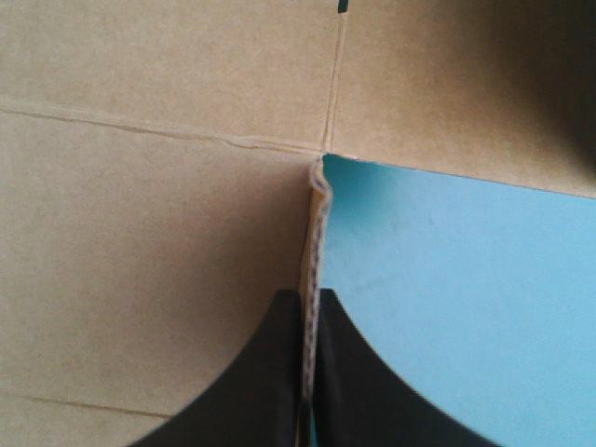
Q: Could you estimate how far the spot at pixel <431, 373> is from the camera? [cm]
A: Estimated at 25.3 centimeters.
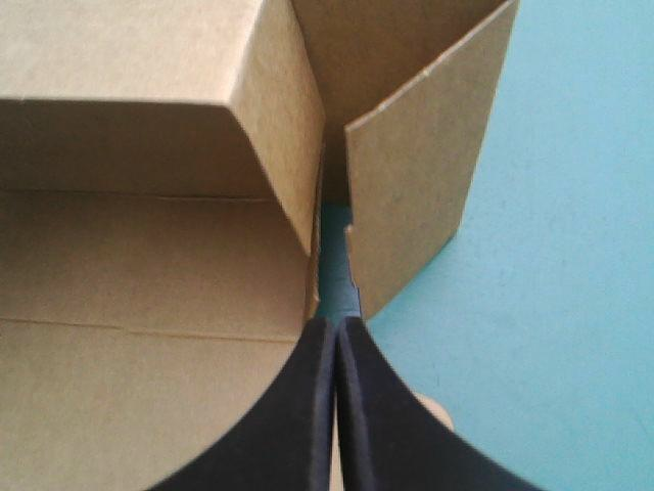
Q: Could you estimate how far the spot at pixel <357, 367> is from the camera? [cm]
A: Estimated at 9.3 centimeters.
